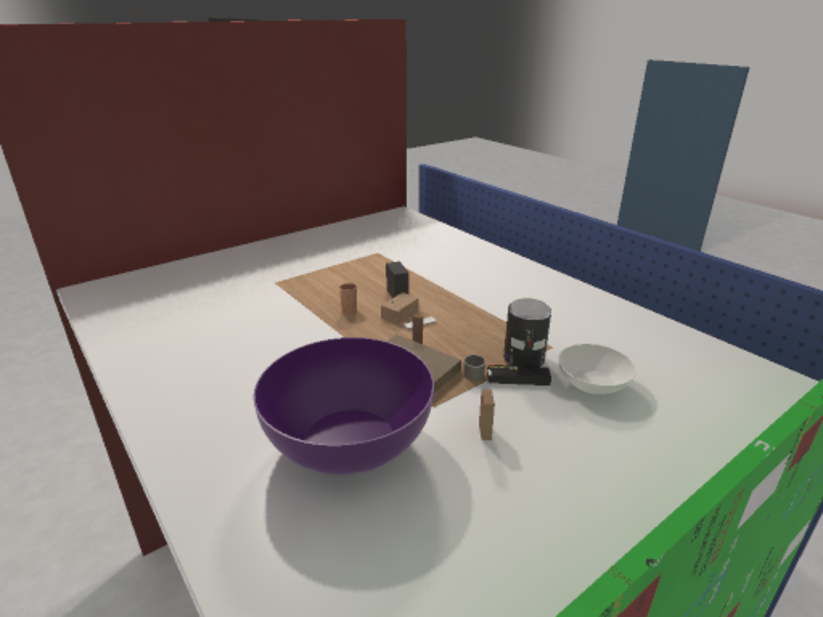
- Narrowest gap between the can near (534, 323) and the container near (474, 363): 5.0 centimeters
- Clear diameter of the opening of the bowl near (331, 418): 24.2 centimeters
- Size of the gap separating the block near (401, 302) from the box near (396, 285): 1.4 centimeters
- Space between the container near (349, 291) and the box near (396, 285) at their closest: 8.5 centimeters
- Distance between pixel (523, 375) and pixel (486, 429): 16.2 centimeters
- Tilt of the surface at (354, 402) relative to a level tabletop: 37 deg
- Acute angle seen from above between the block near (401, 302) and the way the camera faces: 37 deg
